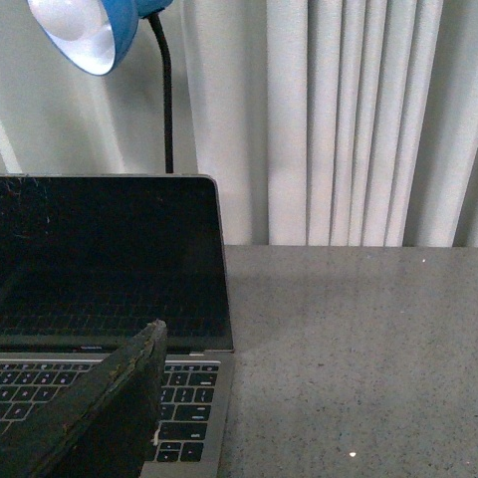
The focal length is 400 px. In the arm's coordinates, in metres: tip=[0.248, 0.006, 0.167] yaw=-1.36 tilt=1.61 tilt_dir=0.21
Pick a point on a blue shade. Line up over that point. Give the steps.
Blue shade: at (97, 30)
Spot straight below the gripper: below the picture
Error right in the picture ≈ -0.183 m
Error up in the picture ≈ 0.324 m
Picture right, in the arm's axes = (cos(yaw), sin(yaw)) = (cos(-1.36), sin(-1.36)) = (0.209, -0.978)
Picture up, in the arm's axes = (-sin(yaw), cos(yaw)) = (0.978, 0.209)
Move = error right × picture right + error up × picture up = -0.183 × (0.209, -0.978) + 0.324 × (0.978, 0.209) = (0.279, 0.247) m
Target = tip + move = (0.248, 0.006) + (0.279, 0.247) = (0.527, 0.253) m
Length of the move = √(0.279² + 0.247²) = 0.373 m
Lined up before the move (within 0.02 m)? 0.373 ≥ 0.02, so no
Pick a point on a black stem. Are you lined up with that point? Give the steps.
Black stem: at (167, 101)
Spot straight below the gripper: below the picture
Error right in the picture ≈ -0.152 m
Error up in the picture ≈ 0.402 m
Picture right, in the arm's axes = (cos(yaw), sin(yaw)) = (cos(-1.36), sin(-1.36)) = (0.209, -0.978)
Picture up, in the arm's axes = (-sin(yaw), cos(yaw)) = (0.978, 0.209)
Move = error right × picture right + error up × picture up = -0.152 × (0.209, -0.978) + 0.402 × (0.978, 0.209) = (0.361, 0.233) m
Target = tip + move = (0.248, 0.006) + (0.361, 0.233) = (0.609, 0.239) m
Length of the move = √(0.361² + 0.233²) = 0.430 m
Lined up (within 0.02 m)? 0.430 ≥ 0.02, so no
